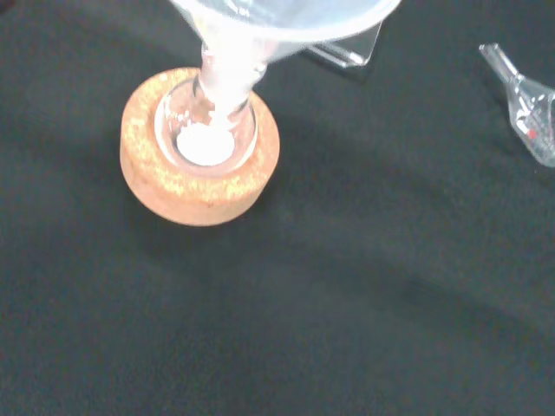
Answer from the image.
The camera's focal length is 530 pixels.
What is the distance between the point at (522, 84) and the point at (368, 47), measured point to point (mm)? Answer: 113 millimetres.
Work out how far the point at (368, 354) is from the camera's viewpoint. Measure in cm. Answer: 27.4 centimetres.
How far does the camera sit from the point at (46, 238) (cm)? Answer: 24.6 centimetres.
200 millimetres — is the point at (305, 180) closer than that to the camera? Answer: Nope.
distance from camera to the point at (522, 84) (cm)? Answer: 37.7 centimetres.
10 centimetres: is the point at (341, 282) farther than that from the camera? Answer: Yep.
